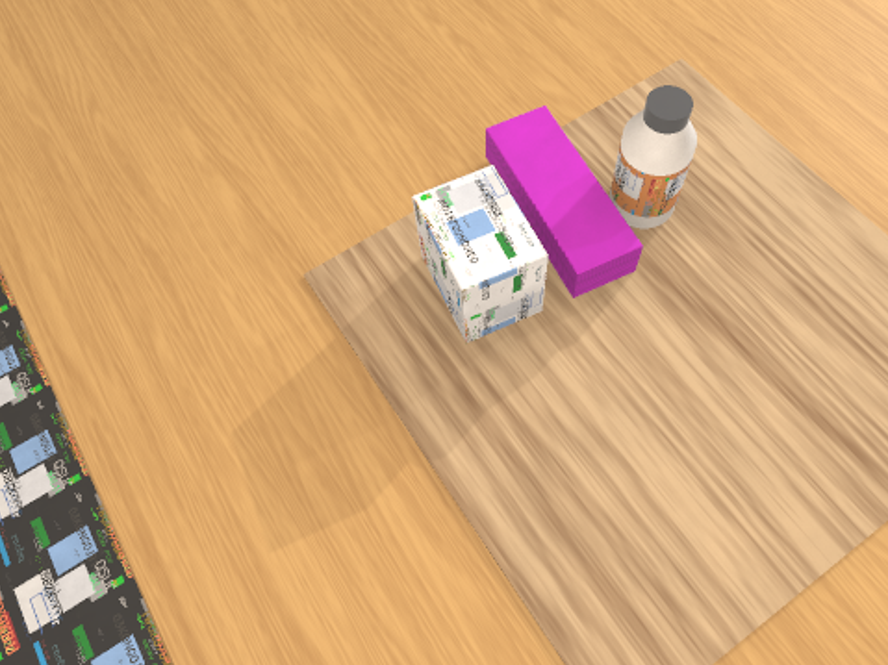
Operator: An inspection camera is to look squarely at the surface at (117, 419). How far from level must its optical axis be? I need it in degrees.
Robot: 90°.
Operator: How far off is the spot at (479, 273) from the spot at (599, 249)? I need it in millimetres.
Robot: 102 mm.
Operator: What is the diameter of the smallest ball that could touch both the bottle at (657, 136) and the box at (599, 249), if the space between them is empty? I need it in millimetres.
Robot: 12 mm.
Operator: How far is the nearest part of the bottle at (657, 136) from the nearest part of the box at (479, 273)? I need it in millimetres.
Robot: 88 mm.
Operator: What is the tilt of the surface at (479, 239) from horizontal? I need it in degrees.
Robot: 0°.
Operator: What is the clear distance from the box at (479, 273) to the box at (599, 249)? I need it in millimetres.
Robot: 24 mm.
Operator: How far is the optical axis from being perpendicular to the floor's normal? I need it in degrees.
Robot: 64°.
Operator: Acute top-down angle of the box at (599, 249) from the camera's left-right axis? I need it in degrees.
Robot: 66°.
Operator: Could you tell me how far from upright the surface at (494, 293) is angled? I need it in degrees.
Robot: 0°.
